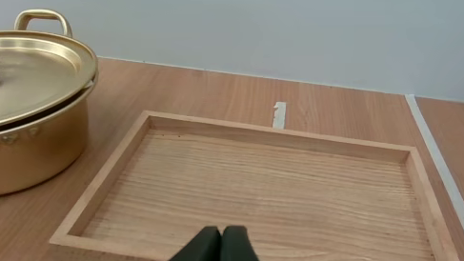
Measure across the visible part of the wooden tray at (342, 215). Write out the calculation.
Actual size ≈ 26.0 cm
Edges: (88, 188), (450, 239)
Size in pixels = √((450 − 88)² + (239 − 188)²) = 366 px
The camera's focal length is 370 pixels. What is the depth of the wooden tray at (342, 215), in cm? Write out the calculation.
Depth = focal length × actual size ÷ size in pixels = 370 × 26.0 ÷ 366 = 26.3 cm
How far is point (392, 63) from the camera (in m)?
0.46
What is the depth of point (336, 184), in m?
0.32
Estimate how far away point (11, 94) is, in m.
0.26
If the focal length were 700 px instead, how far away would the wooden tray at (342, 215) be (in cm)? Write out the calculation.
Depth = focal length × actual size ÷ size in pixels = 700 × 26.0 ÷ 366 = 49.7 cm
